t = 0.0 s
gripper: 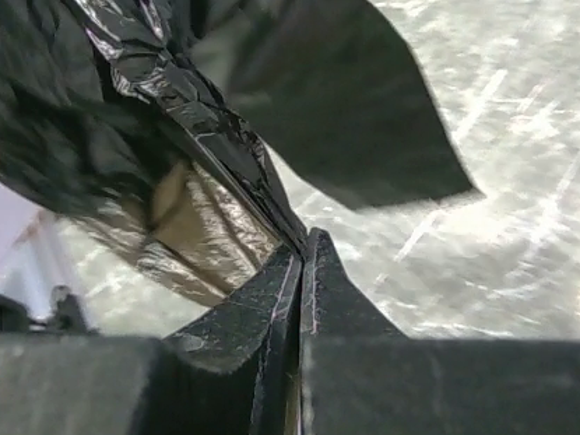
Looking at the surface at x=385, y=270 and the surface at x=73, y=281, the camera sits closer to the surface at x=385, y=270.
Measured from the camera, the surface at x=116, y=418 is three centimetres away.
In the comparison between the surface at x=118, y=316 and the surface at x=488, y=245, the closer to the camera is the surface at x=488, y=245.
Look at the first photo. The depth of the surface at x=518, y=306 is forty-three centimetres.
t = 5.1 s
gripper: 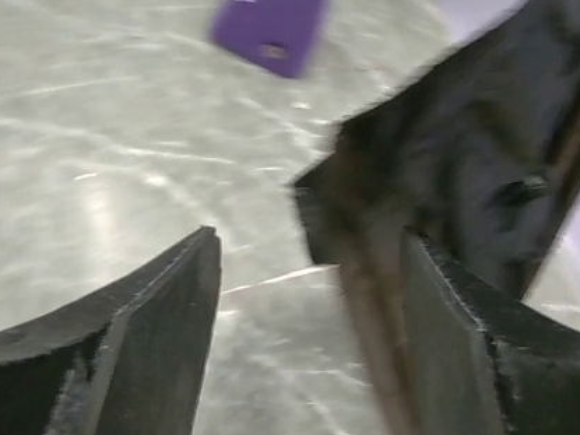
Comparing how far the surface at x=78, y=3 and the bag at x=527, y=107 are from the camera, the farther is the surface at x=78, y=3.
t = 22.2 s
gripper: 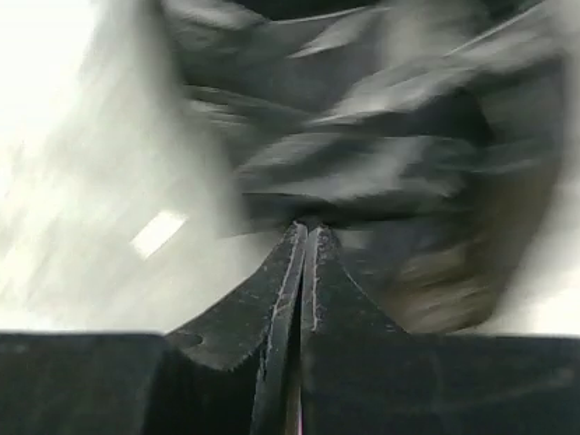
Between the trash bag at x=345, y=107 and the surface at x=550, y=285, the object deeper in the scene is the surface at x=550, y=285.
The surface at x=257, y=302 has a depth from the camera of nine centimetres.
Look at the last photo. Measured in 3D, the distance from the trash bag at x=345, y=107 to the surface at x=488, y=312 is eleven centimetres.
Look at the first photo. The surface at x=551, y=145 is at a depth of forty-five centimetres.
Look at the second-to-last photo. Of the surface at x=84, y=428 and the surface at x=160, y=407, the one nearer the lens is the surface at x=84, y=428.
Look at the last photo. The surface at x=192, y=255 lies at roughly twenty-one centimetres from the camera.
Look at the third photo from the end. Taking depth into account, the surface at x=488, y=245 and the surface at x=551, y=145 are ten centimetres apart.
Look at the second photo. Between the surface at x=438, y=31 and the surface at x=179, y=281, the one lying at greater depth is the surface at x=438, y=31.
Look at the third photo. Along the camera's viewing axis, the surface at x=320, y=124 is twenty-one centimetres out.
